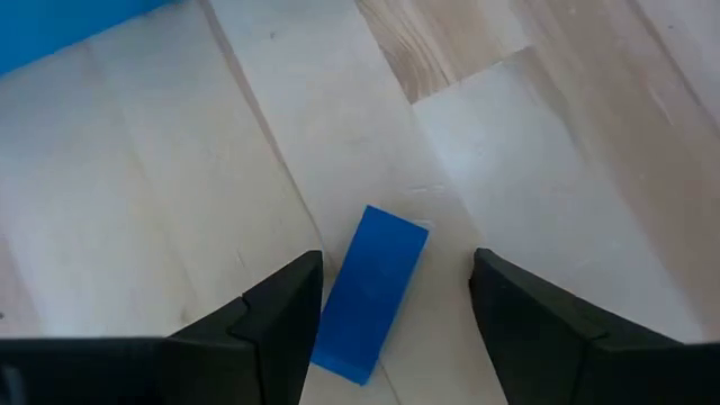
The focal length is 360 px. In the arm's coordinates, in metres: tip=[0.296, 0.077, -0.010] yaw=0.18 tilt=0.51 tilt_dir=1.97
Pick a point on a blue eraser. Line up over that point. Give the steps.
Blue eraser: at (388, 240)
Where the gripper would land: (400, 267)
Offset right in the image ≈ -0.003 m
Offset up in the image ≈ 0.008 m
Image right, in the arm's axes = (cos(yaw), sin(yaw)) = (cos(0.18), sin(0.18)) = (0.984, 0.179)
Image up, in the arm's axes = (-sin(yaw), cos(yaw)) = (-0.179, 0.984)
Move = offset right × image right + offset up × image up = -0.003 × (0.984, 0.179) + 0.008 × (-0.179, 0.984) = (-0.004, 0.007) m
Goal = tip + move = (0.296, 0.077) + (-0.004, 0.007) = (0.292, 0.084) m
Length of the move = √((-0.004)² + 0.007²) = 0.008 m
Already lined up (within 0.02 m)? 0.008 < 0.02, so yes
